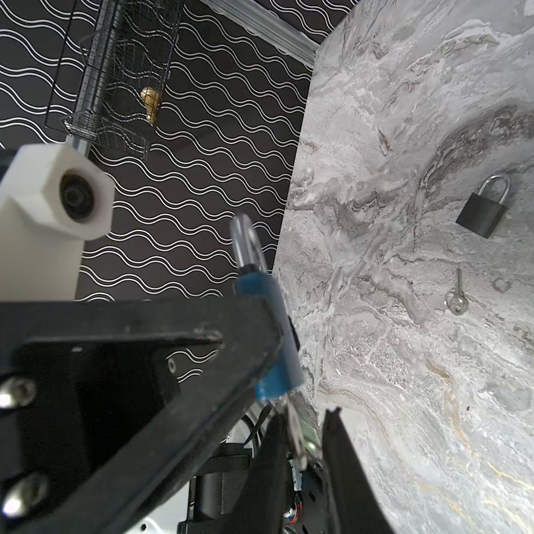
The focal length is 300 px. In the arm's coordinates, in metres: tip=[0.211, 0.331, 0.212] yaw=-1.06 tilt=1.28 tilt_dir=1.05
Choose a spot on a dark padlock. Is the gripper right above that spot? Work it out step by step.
Dark padlock: pixel (481, 214)
Spot straight below the gripper: (301, 430)
Gap right in the image ≈ -0.008 m (measured parallel to the ground, though from here the point appears right of the landing spot)
Gap up in the image ≈ 0.151 m
Image right, in the arm's axes = (cos(yaw), sin(yaw)) = (cos(-1.06), sin(-1.06)) = (0.489, -0.872)
Image up, in the arm's axes = (-sin(yaw), cos(yaw)) = (0.872, 0.489)
Move = gap right * image right + gap up * image up = -0.008 * (0.489, -0.872) + 0.151 * (0.872, 0.489) = (0.128, 0.081) m
Target = tip + move = (0.211, 0.331) + (0.128, 0.081) = (0.339, 0.412) m
Length of the move = sqrt(0.128^2 + 0.081^2) = 0.151 m
Lined up (within 0.02 m)? 0.151 >= 0.02, so no
